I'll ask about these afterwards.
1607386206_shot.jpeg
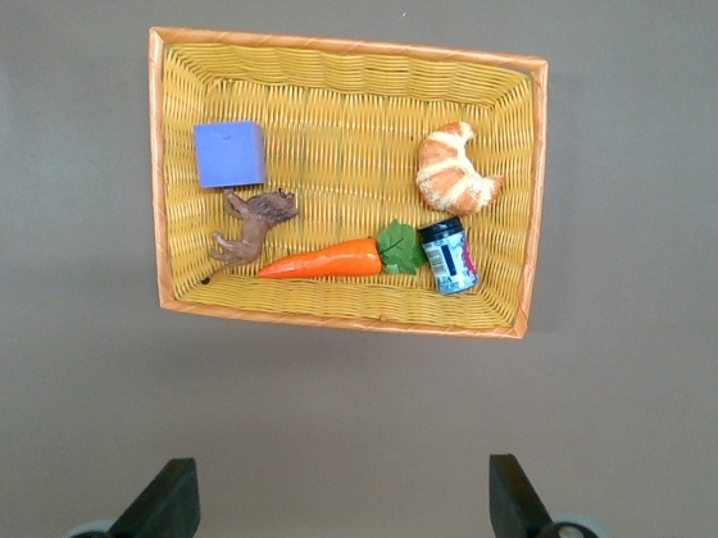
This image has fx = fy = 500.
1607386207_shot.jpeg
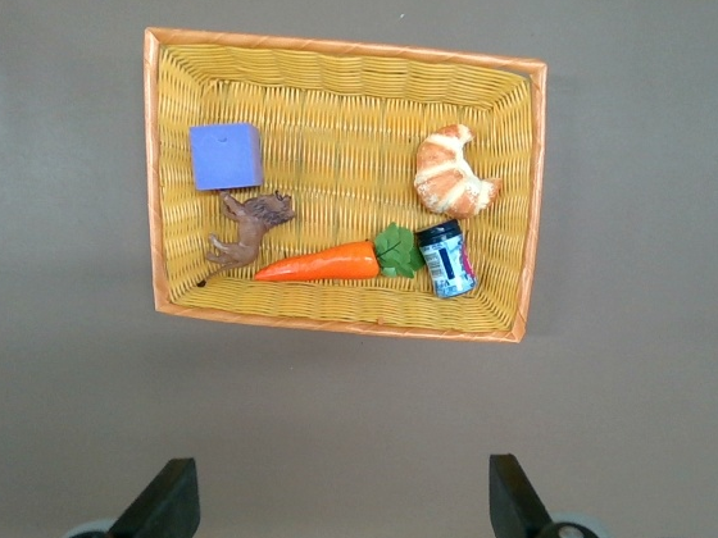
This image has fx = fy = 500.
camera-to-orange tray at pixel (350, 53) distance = 47.8 centimeters.
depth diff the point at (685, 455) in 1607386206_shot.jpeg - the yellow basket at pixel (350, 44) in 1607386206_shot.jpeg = 10.5 centimeters.
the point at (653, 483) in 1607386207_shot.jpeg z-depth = 58.7 centimeters.
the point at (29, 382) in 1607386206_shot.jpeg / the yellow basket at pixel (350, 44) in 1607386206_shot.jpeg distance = 53.9 centimeters.
